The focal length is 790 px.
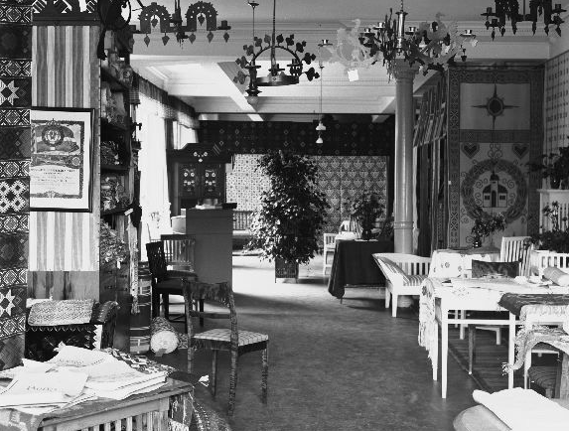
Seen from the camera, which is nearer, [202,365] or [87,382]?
[87,382]

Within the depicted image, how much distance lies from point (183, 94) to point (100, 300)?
39.3 ft

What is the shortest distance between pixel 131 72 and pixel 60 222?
5.79 ft

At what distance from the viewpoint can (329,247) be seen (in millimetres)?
16652

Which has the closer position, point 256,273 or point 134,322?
point 134,322

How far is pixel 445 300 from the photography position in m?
6.32

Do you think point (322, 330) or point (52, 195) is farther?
point (322, 330)

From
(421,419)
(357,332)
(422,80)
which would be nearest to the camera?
(421,419)

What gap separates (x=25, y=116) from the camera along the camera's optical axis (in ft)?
14.5

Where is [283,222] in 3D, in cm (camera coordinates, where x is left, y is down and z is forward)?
(2, 13, 1387)

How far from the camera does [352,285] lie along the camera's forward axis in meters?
12.1

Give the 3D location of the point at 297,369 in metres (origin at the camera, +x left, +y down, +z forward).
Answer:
(-0.12, 1.44, 7.46)

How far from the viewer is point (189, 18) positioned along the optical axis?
4.44 meters

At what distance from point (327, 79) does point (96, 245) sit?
11.1 meters

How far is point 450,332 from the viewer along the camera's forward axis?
30.3 feet

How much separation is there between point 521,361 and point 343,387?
2579 mm

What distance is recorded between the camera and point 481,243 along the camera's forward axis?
1035 centimetres

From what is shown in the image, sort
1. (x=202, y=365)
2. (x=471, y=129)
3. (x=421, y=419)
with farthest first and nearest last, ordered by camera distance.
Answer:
(x=471, y=129)
(x=202, y=365)
(x=421, y=419)

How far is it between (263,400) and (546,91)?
23.7 ft

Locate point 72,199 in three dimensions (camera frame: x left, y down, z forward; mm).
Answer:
(1593, -124, 5981)

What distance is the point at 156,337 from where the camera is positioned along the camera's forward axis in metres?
7.47

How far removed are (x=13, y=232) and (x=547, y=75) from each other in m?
8.93

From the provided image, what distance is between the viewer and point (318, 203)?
46.0ft
